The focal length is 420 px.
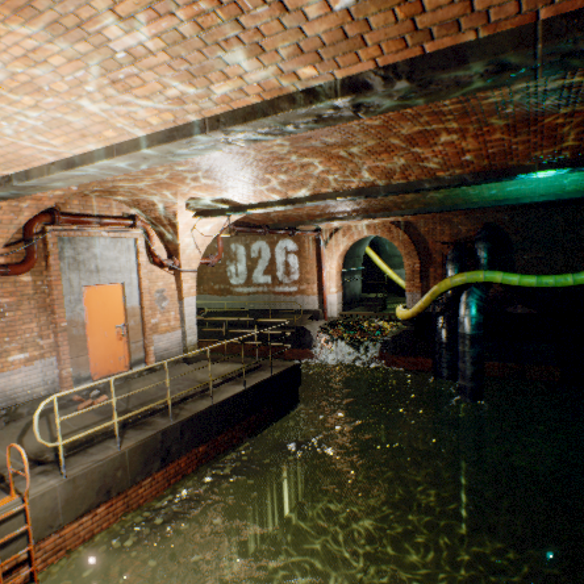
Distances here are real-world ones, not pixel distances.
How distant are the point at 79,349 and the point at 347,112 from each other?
25.5ft

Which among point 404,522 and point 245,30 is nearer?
point 245,30

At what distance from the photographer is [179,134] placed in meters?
3.93

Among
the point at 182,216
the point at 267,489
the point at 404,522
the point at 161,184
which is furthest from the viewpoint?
the point at 404,522

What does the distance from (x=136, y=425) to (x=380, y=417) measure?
10906mm

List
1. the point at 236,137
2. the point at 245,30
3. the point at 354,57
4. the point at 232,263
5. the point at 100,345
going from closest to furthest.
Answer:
the point at 245,30 → the point at 354,57 → the point at 236,137 → the point at 100,345 → the point at 232,263

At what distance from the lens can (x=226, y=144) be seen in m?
4.12

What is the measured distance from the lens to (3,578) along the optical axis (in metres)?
5.31

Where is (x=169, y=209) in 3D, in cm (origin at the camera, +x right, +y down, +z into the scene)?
(-290, -192, 986)

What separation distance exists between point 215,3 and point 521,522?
597 inches

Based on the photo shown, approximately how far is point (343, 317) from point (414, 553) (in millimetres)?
10100

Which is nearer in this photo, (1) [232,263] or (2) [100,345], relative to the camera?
(2) [100,345]

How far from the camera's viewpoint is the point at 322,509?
42.4ft

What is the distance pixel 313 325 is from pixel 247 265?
5.48m

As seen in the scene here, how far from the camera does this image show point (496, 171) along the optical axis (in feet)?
23.5

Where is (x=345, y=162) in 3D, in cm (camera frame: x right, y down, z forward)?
(88, -215, 712)

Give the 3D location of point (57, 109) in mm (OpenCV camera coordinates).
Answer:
(-2101, -1624, 3748)

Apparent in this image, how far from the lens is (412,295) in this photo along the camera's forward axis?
58.2ft

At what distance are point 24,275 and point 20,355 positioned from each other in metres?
1.54

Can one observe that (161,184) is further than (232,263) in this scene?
No

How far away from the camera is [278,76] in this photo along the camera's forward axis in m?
3.15

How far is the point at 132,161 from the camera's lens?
178 inches

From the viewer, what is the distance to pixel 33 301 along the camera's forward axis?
26.5 ft
